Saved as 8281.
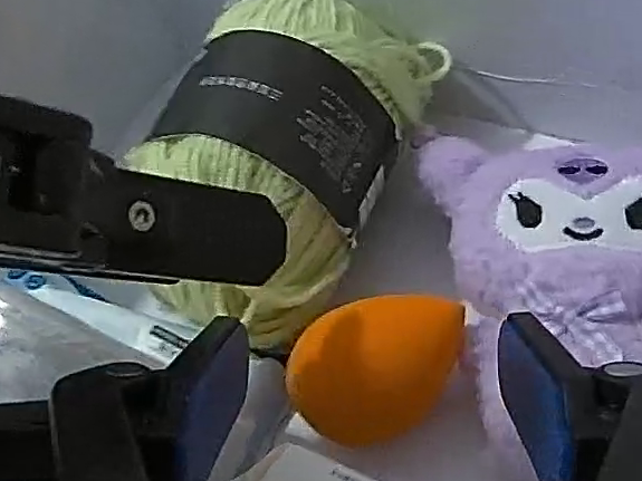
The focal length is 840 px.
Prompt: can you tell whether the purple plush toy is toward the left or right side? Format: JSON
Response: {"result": "right"}

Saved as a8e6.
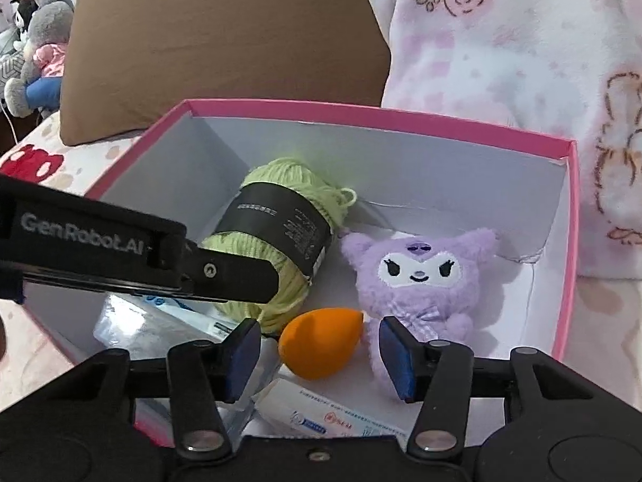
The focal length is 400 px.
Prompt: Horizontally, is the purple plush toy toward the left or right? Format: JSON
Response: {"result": "right"}

